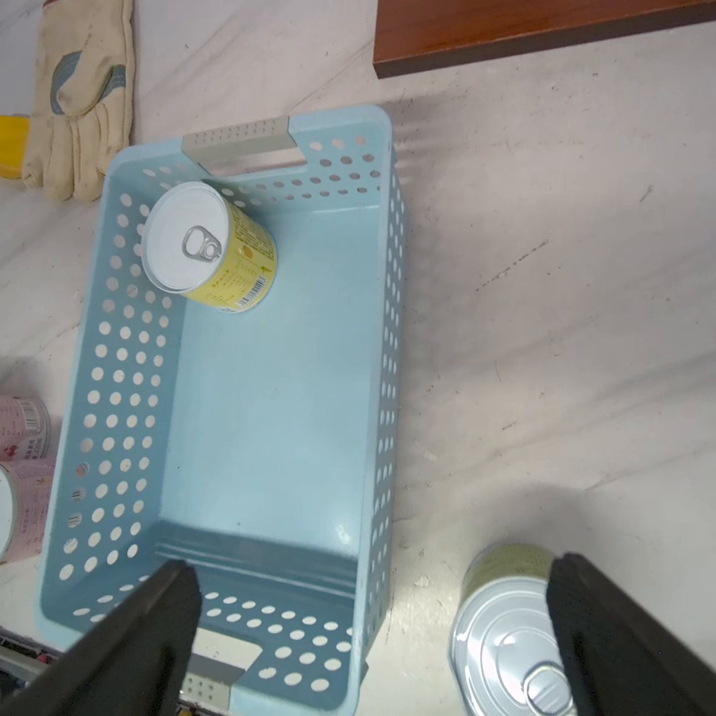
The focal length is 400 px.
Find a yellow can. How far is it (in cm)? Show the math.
Position in the image: (206, 249)
Endpoints: (193, 299), (227, 200)
Apparent size = √((227 − 193)² + (299 − 200)²) = 105 px
Real size ≈ 6.7 cm
Depth = focal length × real size / apparent size = 400 × 6.7 / 105 = 25.5 cm
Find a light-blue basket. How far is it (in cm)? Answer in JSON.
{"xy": [227, 453], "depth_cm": 31.2}
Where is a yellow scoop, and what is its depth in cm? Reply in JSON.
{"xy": [0, 147], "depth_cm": 46.0}
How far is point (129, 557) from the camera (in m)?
0.296
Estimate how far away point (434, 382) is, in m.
0.273
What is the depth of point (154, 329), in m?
0.316
